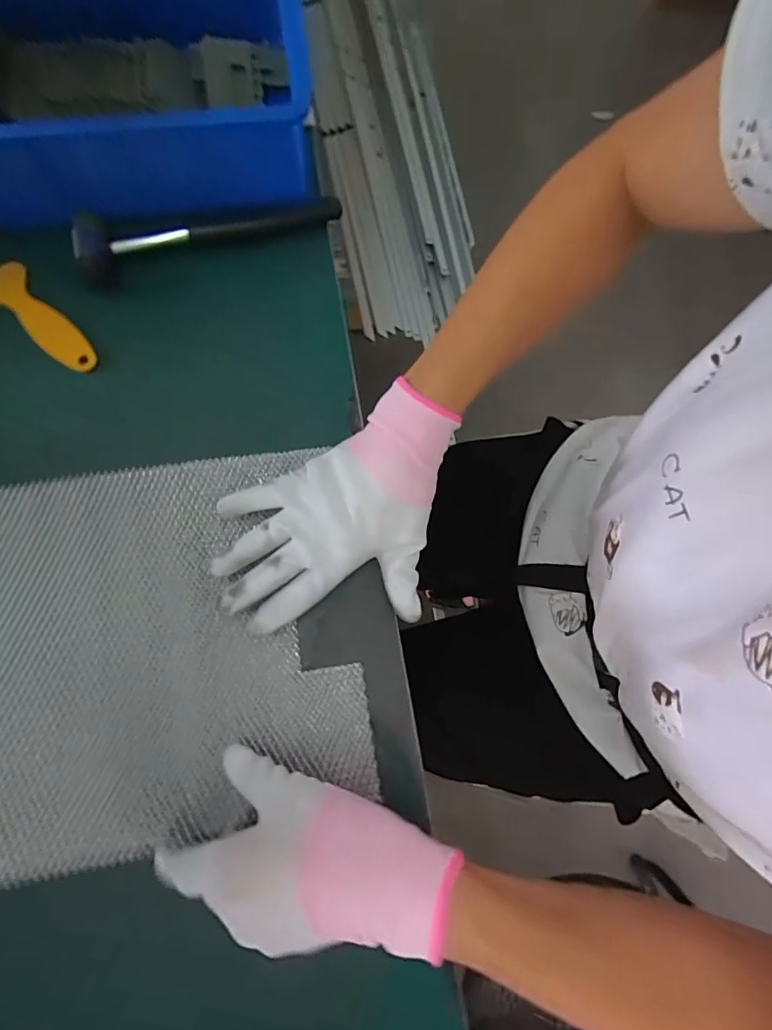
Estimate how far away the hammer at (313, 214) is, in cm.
38.9
